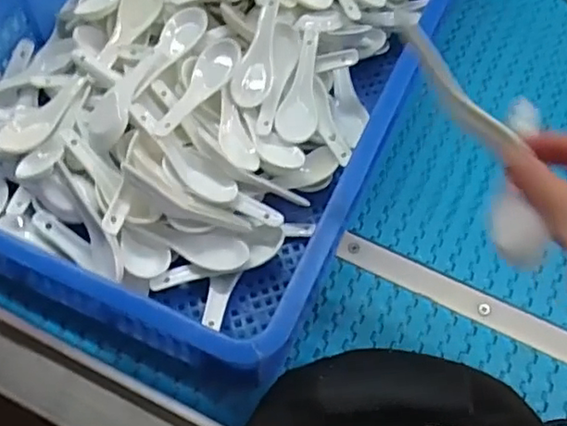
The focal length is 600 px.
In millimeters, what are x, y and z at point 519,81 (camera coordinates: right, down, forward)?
(270, -150, 683)

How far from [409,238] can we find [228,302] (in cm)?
18.8

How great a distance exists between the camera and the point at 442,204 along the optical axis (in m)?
0.604

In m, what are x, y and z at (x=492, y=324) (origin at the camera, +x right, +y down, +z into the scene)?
(0.195, 0.104, 0.552)

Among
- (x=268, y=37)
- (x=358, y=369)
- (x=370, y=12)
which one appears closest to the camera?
(x=358, y=369)

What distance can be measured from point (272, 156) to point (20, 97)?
11.19 inches

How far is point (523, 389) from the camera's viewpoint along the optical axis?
51.8 cm

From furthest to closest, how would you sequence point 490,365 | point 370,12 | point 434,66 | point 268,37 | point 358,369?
point 370,12 > point 268,37 > point 490,365 > point 358,369 > point 434,66

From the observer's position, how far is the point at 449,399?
457 mm

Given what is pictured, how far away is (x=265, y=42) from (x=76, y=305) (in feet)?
1.019

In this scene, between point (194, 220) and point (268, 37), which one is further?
point (268, 37)

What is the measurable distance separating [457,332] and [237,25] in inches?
14.61

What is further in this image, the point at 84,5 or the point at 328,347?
the point at 84,5

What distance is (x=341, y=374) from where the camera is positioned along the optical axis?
47.1 centimetres

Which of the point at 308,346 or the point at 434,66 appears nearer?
the point at 434,66

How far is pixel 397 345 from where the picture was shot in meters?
0.534

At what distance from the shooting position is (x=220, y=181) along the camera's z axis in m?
0.550

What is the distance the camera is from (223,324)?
0.529 metres

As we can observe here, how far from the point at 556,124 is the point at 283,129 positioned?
0.310m

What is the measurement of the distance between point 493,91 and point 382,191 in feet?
0.613

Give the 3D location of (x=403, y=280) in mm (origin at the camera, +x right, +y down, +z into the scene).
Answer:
(115, 64, 567)

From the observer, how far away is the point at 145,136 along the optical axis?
0.553 metres

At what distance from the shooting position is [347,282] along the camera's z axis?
1.843 ft
